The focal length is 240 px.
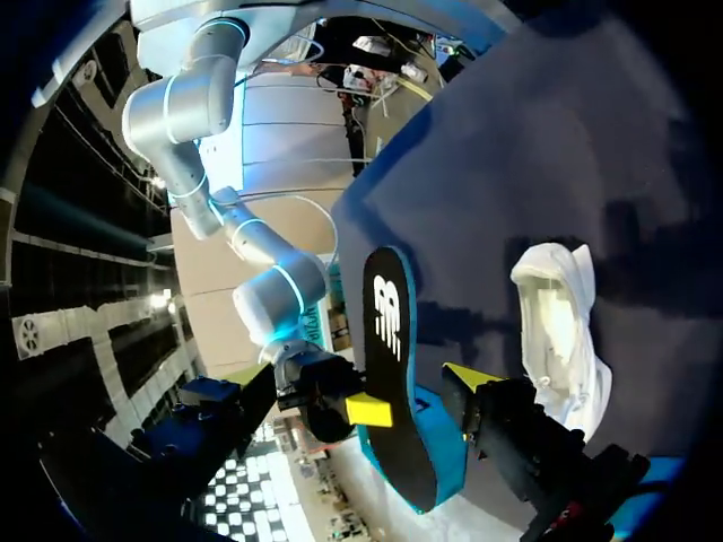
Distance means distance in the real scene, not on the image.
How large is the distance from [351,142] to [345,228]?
185.7 cm

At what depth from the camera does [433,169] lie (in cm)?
42.9

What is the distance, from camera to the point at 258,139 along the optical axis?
1.892 m

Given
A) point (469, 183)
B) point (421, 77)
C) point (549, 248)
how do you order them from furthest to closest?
point (421, 77) > point (469, 183) > point (549, 248)

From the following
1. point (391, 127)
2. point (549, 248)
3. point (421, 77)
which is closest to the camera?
point (549, 248)

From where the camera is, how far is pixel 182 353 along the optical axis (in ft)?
19.715

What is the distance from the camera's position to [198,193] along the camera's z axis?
0.419 meters

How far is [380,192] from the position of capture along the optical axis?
62.9 centimetres

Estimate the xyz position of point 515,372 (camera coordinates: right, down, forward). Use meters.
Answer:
(0.257, 0.157, 0.309)

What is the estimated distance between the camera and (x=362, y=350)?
921 mm

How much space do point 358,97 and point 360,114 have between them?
209 mm

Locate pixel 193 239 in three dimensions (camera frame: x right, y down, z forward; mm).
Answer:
(-1441, -320, 1700)

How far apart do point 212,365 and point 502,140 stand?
8.555ft

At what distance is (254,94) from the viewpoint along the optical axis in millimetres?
1793

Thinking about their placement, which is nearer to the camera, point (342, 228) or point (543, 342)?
point (543, 342)

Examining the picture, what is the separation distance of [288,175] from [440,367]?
2.089 meters

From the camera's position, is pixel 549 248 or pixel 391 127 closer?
pixel 549 248

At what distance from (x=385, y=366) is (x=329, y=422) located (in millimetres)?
141

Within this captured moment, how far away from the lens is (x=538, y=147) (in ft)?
0.724

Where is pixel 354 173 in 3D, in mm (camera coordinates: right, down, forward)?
(-55, -1060, 2289)

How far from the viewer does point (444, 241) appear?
0.440m

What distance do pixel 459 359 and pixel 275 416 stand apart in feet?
8.335

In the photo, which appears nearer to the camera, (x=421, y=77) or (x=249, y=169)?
(x=421, y=77)
